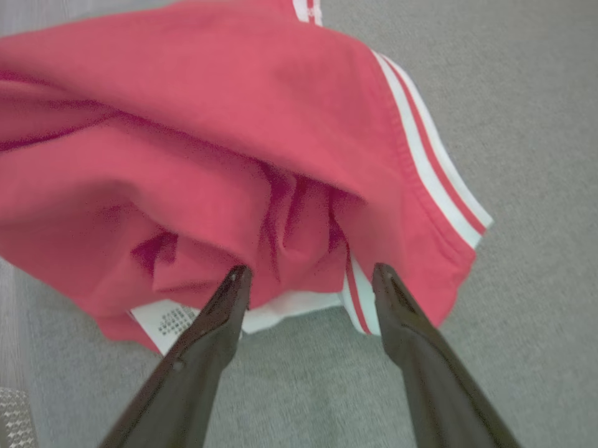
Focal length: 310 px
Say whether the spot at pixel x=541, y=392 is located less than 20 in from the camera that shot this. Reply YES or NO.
YES
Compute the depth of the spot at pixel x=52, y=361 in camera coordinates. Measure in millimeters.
192
